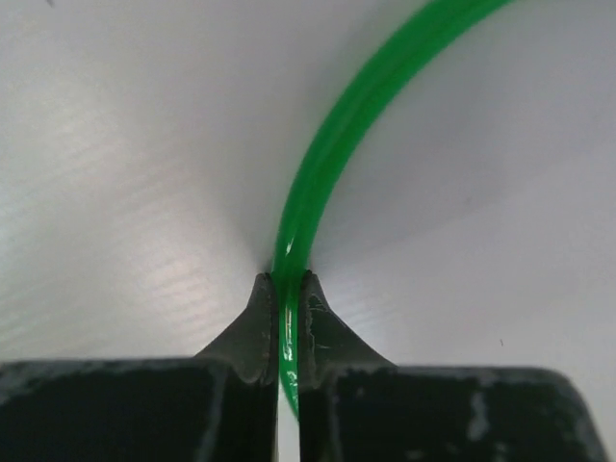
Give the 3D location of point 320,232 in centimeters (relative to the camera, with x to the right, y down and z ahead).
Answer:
(0.4, 0.1, 14.4)

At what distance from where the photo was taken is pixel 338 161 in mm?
131

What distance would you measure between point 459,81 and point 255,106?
62mm

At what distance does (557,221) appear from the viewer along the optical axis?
0.506 ft

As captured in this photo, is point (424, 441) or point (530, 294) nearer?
point (424, 441)

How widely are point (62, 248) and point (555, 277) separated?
0.604ft

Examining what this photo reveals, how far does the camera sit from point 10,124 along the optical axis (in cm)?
11.5

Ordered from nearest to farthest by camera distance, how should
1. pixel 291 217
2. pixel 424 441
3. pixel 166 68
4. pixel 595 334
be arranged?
pixel 424 441, pixel 166 68, pixel 291 217, pixel 595 334

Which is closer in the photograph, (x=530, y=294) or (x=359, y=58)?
(x=359, y=58)

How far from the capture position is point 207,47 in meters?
0.113

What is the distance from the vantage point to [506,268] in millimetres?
161

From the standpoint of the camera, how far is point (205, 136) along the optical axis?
12.4 centimetres

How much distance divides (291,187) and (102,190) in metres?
0.060

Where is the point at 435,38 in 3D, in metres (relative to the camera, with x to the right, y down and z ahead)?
(0.036, -0.055, 0.118)

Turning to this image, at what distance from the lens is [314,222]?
141mm

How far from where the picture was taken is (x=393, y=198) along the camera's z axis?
0.142 metres

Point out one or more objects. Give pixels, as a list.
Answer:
- green cable [338,126]
